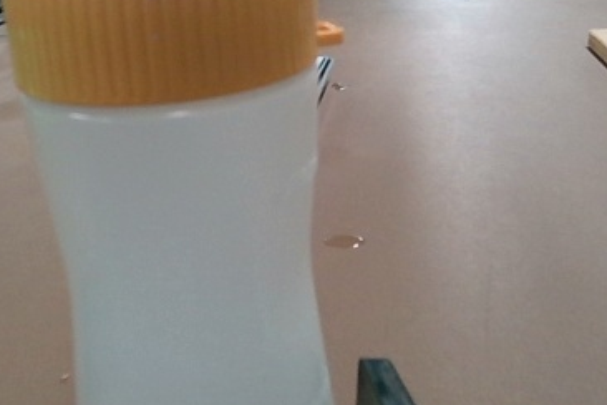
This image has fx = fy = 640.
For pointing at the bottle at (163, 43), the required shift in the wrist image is up.
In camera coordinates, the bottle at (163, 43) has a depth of 86mm.
